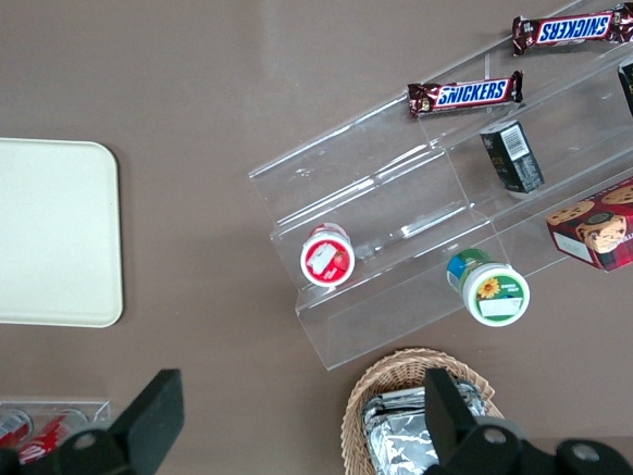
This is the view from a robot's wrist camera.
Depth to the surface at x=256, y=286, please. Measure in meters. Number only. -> 0.61
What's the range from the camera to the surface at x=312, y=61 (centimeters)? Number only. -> 54
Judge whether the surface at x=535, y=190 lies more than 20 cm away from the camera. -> yes
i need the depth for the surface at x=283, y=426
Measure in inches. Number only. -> 25
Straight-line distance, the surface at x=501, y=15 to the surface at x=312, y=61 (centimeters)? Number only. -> 24
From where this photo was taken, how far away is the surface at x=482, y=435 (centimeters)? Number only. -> 10
